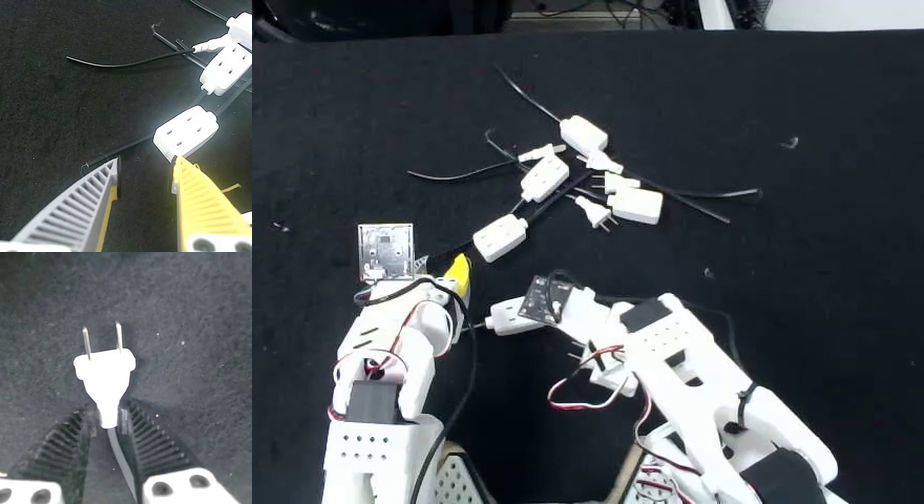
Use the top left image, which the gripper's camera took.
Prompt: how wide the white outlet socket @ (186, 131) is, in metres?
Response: Just about 0.031 metres.

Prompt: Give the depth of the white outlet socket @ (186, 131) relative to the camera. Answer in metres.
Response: Close to 0.199 metres.

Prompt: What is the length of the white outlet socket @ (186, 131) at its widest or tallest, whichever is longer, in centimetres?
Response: That's around 5.6 centimetres.

